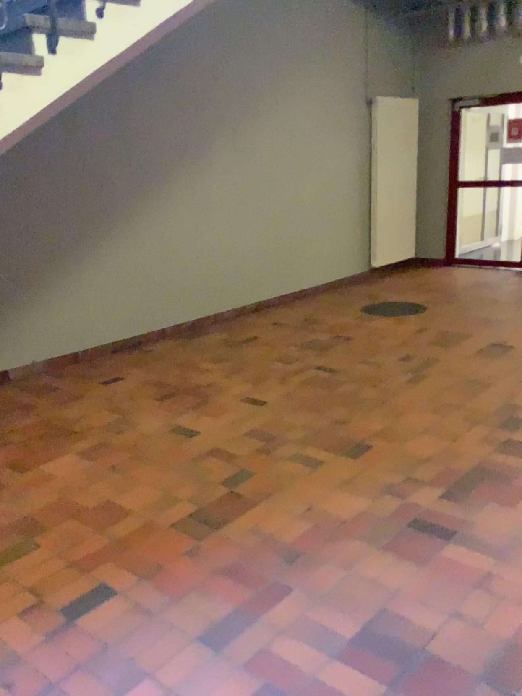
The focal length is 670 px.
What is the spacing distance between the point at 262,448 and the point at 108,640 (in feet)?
5.08

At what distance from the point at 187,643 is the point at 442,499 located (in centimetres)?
137

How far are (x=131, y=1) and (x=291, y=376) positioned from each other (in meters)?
2.54

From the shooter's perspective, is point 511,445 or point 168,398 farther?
point 168,398

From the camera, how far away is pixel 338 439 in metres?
3.67

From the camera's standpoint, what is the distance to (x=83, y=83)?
10.6ft

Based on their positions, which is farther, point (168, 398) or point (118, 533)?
point (168, 398)

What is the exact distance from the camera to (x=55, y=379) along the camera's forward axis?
16.2 ft

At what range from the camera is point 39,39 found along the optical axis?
10.0ft

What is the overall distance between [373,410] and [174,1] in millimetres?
2561

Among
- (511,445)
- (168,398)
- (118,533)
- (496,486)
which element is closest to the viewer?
(118,533)

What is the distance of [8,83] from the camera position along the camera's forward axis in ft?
9.63

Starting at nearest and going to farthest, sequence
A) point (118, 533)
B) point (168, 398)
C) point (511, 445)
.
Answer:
point (118, 533), point (511, 445), point (168, 398)

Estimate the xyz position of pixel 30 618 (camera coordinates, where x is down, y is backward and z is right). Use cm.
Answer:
(95, -232, -81)

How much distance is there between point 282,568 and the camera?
255cm

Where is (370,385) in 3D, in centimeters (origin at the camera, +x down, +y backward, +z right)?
(26, -450, 74)

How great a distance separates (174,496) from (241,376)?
1.78m

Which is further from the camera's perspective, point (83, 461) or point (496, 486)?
point (83, 461)

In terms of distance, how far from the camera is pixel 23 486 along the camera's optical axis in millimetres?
3286

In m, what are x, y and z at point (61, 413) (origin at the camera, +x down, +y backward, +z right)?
(0.42, -4.21, -1.26)

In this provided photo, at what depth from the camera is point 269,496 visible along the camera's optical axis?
309 cm

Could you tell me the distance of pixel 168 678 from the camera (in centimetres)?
202

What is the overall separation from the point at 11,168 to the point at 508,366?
3.84m
